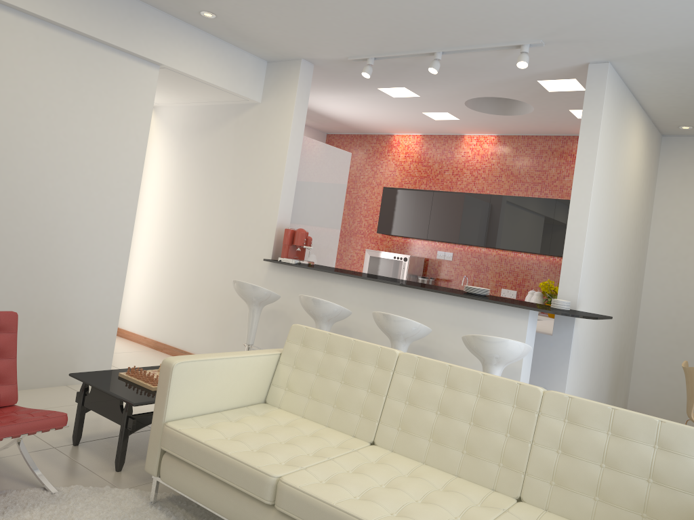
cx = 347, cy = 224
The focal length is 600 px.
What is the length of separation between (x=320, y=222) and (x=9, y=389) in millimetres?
3803

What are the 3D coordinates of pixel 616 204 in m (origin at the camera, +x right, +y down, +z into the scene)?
(2.40, -0.18, 5.35)

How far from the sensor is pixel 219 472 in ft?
8.88

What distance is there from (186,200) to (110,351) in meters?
2.05

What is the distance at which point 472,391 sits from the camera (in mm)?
2937

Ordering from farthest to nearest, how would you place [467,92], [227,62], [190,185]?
[190,185] > [467,92] > [227,62]

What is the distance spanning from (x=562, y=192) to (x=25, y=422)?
6.24m

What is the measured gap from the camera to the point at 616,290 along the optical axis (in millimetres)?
5666

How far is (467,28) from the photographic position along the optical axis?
4499mm

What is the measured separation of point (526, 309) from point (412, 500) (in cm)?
200

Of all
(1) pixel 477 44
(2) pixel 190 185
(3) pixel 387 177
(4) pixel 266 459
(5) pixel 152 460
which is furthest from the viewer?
(3) pixel 387 177

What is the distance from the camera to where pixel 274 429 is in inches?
123

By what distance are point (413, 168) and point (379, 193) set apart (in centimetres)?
65

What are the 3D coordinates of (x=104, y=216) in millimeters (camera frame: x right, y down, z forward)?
(-2007, -68, 4957)

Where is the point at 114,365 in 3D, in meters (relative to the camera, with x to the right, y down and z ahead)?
(-2.21, 1.34, 5.71)

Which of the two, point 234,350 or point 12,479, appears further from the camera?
point 234,350

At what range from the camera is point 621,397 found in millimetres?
6302

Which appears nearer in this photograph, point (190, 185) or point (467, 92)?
point (467, 92)

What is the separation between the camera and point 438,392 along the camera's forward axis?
9.91ft

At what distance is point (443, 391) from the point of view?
3.01m

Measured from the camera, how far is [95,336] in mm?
4995

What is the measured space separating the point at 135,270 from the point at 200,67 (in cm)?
277

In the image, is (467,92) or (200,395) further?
(467,92)
